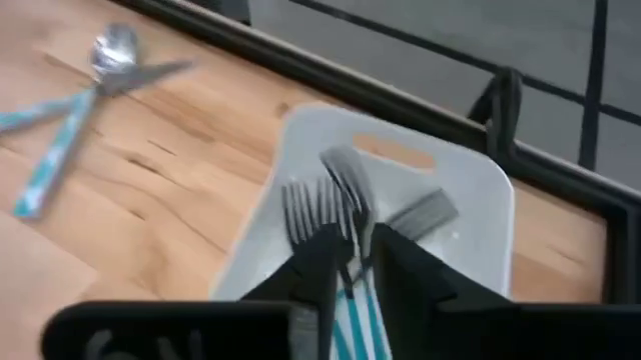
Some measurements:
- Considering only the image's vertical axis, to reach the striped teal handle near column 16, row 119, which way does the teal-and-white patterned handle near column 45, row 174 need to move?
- Up.
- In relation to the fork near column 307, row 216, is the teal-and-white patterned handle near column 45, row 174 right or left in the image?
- Left.
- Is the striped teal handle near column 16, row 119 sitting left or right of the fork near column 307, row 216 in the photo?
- Left.
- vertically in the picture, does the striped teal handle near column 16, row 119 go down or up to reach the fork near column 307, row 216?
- Down.
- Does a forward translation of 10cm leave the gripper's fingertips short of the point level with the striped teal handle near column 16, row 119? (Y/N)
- Y.
